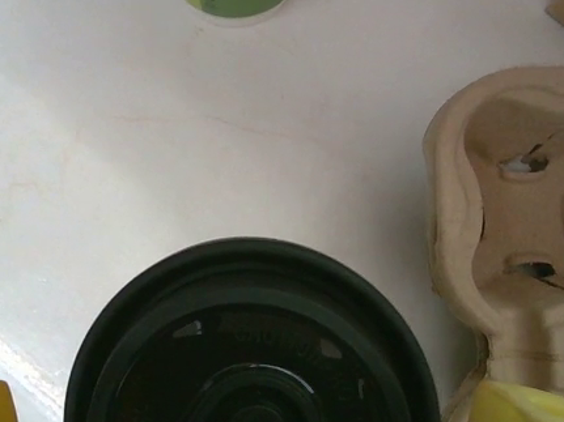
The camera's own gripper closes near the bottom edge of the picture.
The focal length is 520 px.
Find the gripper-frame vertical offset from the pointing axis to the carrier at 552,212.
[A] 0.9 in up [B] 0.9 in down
B
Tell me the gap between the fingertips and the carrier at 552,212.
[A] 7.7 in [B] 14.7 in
A
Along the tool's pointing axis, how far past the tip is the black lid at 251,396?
0.6 in
